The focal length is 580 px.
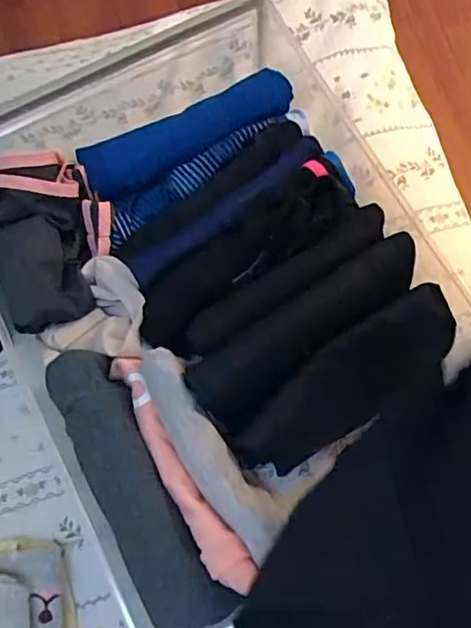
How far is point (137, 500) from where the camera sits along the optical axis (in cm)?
39.8

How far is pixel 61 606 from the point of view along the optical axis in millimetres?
455

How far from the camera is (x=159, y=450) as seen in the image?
1.366 feet

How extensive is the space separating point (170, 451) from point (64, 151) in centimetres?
37.5

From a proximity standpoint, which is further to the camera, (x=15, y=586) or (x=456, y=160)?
(x=456, y=160)

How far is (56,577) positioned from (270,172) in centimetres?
37.7

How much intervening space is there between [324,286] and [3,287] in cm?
24.9

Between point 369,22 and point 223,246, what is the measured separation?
36.2cm

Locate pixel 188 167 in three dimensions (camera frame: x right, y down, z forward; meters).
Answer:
(-0.042, -0.132, 0.538)

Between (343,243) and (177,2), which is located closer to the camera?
(343,243)

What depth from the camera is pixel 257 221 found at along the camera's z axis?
47.5 centimetres

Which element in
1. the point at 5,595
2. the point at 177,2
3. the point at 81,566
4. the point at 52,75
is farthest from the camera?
the point at 177,2

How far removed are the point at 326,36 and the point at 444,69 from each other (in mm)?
883

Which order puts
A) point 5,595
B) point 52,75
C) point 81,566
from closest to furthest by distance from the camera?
point 5,595
point 81,566
point 52,75

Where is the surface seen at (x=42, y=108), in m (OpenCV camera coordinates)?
(-0.161, -0.170, 0.498)

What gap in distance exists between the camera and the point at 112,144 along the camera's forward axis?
1.812 ft

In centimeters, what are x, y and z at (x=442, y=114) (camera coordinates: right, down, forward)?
(50.8, -48.8, 146.2)

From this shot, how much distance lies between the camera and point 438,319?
44.7 cm

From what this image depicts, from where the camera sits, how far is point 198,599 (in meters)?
0.39

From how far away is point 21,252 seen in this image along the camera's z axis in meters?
0.48

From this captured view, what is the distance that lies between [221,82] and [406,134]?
0.673ft

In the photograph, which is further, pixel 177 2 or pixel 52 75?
pixel 177 2

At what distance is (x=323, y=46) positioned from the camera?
636 millimetres
